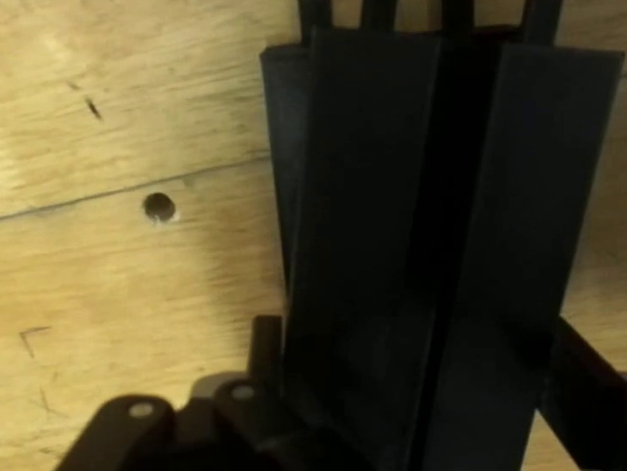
Question: I need to know: is the spot at (142, 103) nearer the camera than the spot at (331, 89) is? Answer yes or no.
Answer: No.

Question: Which of the two, the spot at (459, 3) or the spot at (22, 151), is further from the camera?
Answer: spot at (22, 151)

Question: I'd like the distance from the camera to the spot at (550, 372). Use metres. Round it. Digits only.
Answer: 0.15

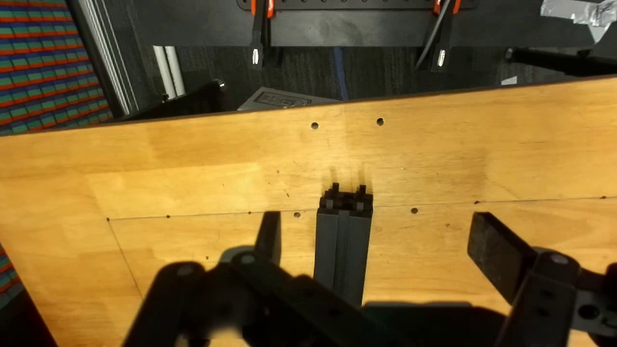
Question: I need to know: is the spot at (264, 32) nearer the camera than the spot at (183, 327) is? Answer yes or no.
Answer: No.

Question: Which of the two, the spot at (429, 250) or the spot at (115, 245), is further from the camera?
Answer: spot at (115, 245)

Question: I'd like the distance from the camera to the spot at (391, 115). Use metres. Round it. Digits only.
Answer: 0.43

